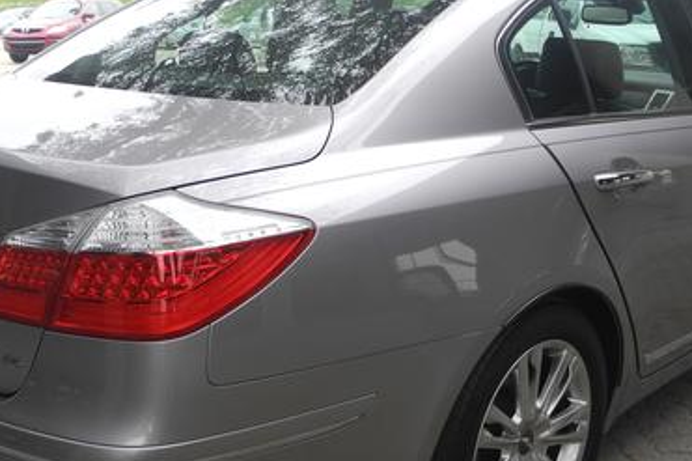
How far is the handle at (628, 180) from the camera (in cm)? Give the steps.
Edge pixels: (594, 183), (665, 174)
Actual span: about 16.5 cm
Span in pixels = sqrt((665 - 594)^2 + (183 - 174)^2) = 72 px
Focal length: about 970 px
Distance = focal length * actual span / span in pixels = 970 * 16.5 / 72 = 222.3 cm
